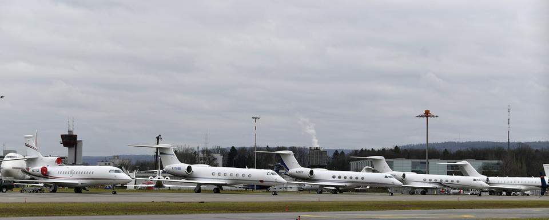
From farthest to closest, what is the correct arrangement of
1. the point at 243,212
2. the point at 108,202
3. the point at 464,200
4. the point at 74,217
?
the point at 464,200 > the point at 108,202 > the point at 243,212 > the point at 74,217

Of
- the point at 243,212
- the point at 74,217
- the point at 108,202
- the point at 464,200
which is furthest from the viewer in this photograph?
the point at 464,200

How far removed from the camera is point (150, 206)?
44.5 metres

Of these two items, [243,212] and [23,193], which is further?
[23,193]

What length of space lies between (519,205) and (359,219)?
86.1ft

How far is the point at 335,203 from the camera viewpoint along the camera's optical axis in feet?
179

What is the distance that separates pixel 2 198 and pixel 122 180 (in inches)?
726

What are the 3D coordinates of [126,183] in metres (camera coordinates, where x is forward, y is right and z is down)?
(73.38, -14.75, 7.30)

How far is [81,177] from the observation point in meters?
75.8

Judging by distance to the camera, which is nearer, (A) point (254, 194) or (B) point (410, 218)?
(B) point (410, 218)

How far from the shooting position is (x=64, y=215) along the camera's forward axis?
36.2 metres

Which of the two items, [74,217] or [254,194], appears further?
[254,194]

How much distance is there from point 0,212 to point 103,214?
16.5 ft

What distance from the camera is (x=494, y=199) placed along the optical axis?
7481cm

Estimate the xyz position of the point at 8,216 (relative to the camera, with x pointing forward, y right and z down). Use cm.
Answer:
(3434, -1235, 496)

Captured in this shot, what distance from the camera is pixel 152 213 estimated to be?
126ft

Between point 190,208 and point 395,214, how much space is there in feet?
38.9

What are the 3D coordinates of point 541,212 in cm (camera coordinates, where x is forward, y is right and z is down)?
(4494, 1627, 621)

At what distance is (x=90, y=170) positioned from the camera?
2968 inches

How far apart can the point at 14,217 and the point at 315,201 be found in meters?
28.0

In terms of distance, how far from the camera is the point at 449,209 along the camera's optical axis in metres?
48.8

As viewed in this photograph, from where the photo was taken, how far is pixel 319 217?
36.5 m

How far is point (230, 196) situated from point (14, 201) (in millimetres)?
23379
